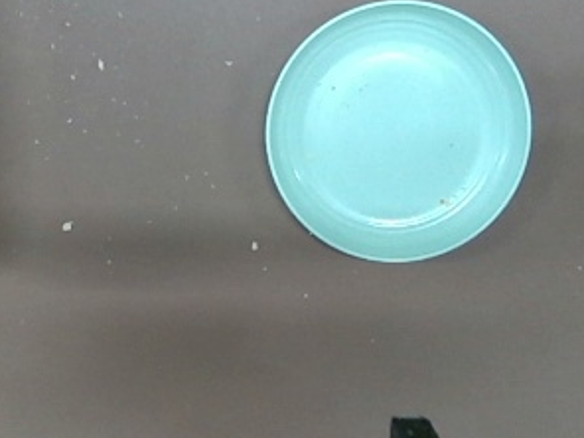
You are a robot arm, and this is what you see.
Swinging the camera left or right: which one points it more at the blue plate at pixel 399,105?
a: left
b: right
b: right
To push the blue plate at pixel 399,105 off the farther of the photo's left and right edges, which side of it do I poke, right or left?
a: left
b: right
b: right
